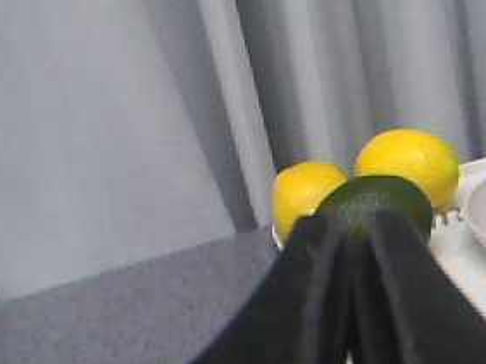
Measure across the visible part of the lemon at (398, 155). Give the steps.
Real size ≈ 7.6 cm
Opposite edges: (367, 142), (457, 181)
Size in the image = √((457 - 367)² + (181 - 142)²) = 98 px
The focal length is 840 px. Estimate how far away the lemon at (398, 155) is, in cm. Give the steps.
Distance = focal length × real size / size in the image = 840 × 7.6 / 98 = 65.1 cm
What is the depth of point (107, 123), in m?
0.660
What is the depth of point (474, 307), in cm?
9.1
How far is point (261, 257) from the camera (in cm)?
64.4
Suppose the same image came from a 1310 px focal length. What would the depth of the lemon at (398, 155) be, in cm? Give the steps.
Distance = focal length × real size / size in the image = 1310 × 7.6 / 98 = 101.6 cm
